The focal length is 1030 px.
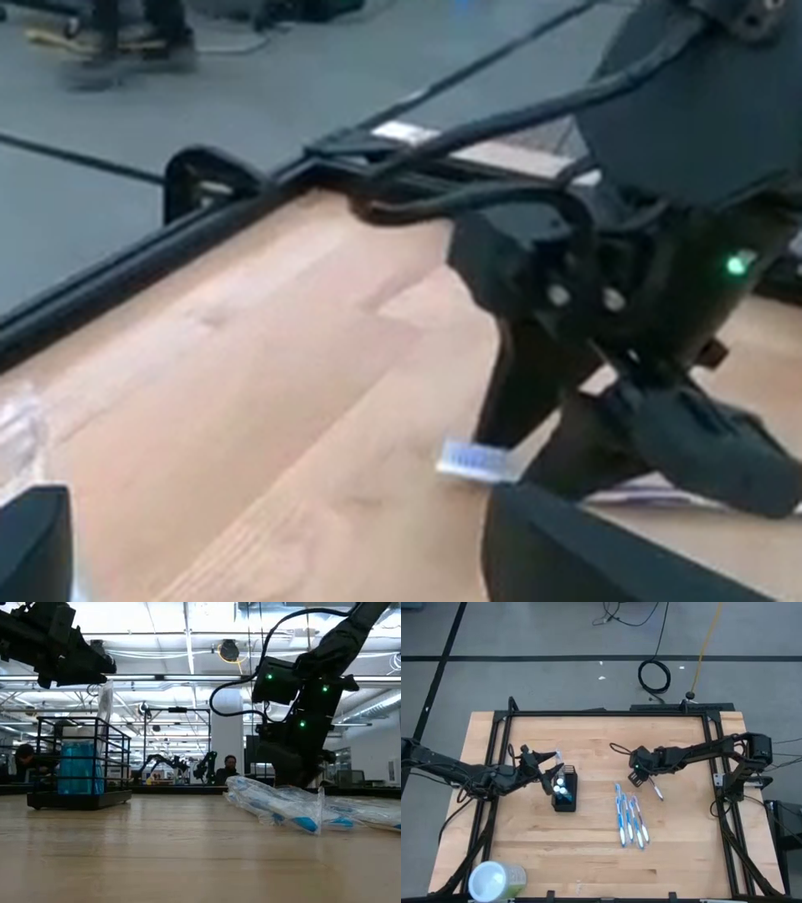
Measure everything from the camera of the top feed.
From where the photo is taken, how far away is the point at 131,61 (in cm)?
429.0

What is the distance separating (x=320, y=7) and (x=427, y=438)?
16.196 feet

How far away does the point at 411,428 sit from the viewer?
500 mm

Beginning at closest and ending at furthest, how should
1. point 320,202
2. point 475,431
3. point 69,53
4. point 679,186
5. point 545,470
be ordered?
1. point 679,186
2. point 545,470
3. point 475,431
4. point 320,202
5. point 69,53

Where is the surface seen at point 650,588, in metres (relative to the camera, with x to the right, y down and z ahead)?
(0.019, 0.022, 0.084)

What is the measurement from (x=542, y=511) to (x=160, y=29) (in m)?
4.739

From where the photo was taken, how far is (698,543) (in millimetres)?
452

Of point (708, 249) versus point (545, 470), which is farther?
point (545, 470)

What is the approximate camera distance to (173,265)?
2.052 feet

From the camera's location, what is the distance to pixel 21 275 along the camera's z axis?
2478 mm

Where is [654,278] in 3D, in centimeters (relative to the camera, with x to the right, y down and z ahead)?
(8.4, -0.7, 38.2)

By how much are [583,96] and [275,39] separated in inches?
181.49

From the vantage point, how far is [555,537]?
0.095m

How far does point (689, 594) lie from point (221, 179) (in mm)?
651

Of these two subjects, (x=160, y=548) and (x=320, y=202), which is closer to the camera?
(x=160, y=548)

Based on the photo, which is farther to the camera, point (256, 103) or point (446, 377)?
point (256, 103)

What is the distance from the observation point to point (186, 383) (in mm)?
510

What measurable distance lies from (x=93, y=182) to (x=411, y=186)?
2533mm

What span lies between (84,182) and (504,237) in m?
2.868

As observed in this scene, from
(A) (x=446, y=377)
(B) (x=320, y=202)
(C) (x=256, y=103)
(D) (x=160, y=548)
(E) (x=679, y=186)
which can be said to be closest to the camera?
(E) (x=679, y=186)

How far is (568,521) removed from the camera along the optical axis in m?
0.098

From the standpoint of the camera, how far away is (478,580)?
41.0 cm

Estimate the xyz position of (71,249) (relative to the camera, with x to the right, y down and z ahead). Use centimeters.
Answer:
(-87.4, -13.8, 264.2)
